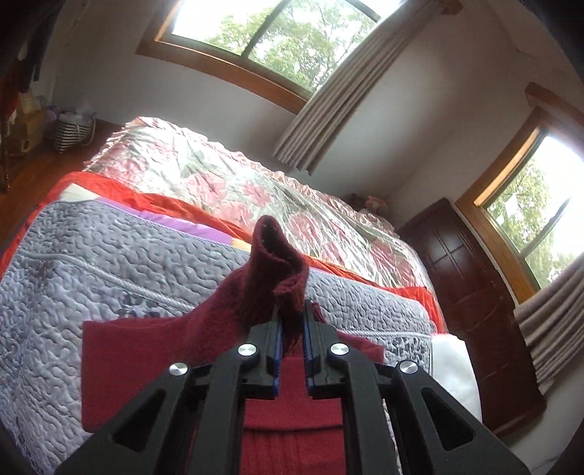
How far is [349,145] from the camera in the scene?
160.7 cm

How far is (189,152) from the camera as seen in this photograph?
906 mm

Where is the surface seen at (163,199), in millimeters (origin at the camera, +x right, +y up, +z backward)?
(-444, 169, -669)

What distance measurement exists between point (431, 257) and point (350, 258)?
0.77m

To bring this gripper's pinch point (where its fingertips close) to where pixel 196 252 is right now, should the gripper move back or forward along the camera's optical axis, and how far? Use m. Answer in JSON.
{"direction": "forward", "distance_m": 0.256}

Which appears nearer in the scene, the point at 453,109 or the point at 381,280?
the point at 381,280

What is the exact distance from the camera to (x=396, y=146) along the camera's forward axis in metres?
1.66

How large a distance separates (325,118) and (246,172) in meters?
0.75

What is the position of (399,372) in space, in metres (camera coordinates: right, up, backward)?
(0.038, -0.044, -0.064)

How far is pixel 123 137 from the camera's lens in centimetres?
71.8

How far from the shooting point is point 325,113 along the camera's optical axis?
1.34m

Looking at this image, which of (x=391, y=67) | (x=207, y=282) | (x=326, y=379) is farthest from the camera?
(x=391, y=67)

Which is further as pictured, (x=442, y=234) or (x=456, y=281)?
(x=442, y=234)

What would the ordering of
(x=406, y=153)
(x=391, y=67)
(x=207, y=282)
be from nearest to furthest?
(x=207, y=282) → (x=391, y=67) → (x=406, y=153)

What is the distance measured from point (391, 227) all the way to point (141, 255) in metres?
1.61

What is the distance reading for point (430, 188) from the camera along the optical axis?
169.6 centimetres

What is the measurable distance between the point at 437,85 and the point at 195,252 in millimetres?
2081

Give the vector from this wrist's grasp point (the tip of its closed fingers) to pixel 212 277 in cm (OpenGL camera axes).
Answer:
(-14.0, -1.6, -24.6)

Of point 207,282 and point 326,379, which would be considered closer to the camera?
point 326,379

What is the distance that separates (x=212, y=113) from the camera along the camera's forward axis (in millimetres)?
1369

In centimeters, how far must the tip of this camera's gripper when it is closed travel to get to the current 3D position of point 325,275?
39.6

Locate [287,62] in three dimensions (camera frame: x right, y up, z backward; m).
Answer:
(-0.035, 1.358, -1.220)

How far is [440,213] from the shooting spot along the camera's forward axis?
1485 mm

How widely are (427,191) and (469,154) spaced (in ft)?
1.86

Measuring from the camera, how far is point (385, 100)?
1317 mm

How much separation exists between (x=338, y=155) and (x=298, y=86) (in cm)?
64.8

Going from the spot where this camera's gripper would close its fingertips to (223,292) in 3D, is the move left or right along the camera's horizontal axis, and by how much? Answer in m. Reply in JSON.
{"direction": "left", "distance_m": 0.047}
